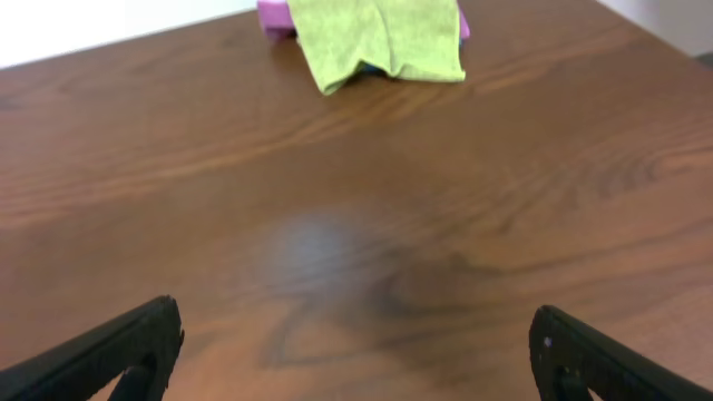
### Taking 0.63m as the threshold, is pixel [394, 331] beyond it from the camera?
no

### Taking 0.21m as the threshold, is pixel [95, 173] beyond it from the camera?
yes

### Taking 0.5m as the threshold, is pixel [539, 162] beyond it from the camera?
no

